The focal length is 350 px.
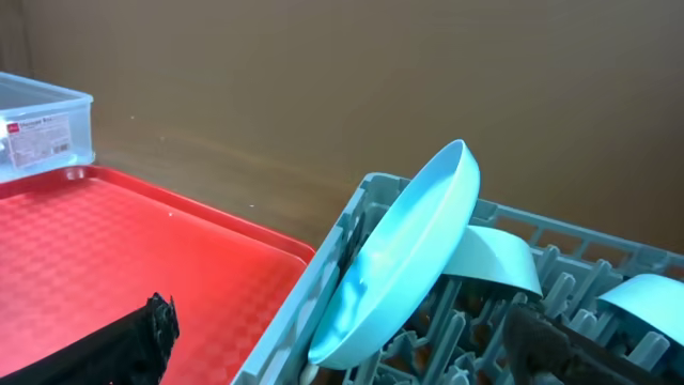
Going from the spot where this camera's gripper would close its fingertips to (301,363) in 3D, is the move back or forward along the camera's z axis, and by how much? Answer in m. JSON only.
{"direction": "forward", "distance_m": 0.161}

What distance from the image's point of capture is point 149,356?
83 millimetres

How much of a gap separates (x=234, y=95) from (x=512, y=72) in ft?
1.609

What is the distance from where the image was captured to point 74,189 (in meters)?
0.470

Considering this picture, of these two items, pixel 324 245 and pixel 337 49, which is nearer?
pixel 324 245

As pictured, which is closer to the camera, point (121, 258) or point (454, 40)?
point (121, 258)

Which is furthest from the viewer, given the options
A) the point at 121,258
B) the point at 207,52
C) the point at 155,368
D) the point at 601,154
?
the point at 207,52

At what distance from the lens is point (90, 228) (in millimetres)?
404

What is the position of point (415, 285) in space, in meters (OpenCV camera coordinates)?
(0.039, 0.047, 0.175)

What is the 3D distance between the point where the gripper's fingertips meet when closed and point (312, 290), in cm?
16.0

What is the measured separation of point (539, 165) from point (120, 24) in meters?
0.837

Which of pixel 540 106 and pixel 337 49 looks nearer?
pixel 540 106

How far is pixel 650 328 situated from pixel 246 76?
0.656 m

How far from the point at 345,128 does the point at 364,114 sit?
0.145 feet

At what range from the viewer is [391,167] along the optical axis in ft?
2.045

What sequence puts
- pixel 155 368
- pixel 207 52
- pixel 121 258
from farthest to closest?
pixel 207 52 → pixel 121 258 → pixel 155 368

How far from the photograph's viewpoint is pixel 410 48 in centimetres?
54.3

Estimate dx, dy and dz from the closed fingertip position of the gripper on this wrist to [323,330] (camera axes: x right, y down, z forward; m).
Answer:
(-0.012, 0.074, 0.175)

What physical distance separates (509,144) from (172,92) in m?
0.656

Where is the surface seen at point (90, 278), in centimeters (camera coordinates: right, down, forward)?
(-24.4, 8.6, 33.7)

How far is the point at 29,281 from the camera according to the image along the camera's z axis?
32.2cm

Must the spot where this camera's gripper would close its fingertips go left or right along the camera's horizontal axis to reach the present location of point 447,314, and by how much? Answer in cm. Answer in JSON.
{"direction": "right", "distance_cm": 9.3}

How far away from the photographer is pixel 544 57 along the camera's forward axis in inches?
19.27

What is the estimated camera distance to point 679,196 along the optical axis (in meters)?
0.496

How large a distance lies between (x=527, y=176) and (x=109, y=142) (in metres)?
0.735

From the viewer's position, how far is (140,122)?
759 millimetres

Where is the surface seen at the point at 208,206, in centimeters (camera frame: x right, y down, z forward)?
(-17.4, 2.1, 46.5)
